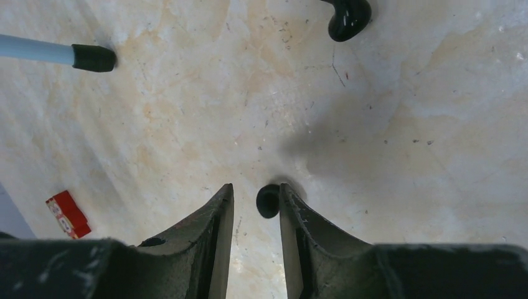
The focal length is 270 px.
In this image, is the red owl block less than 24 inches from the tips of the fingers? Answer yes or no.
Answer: yes
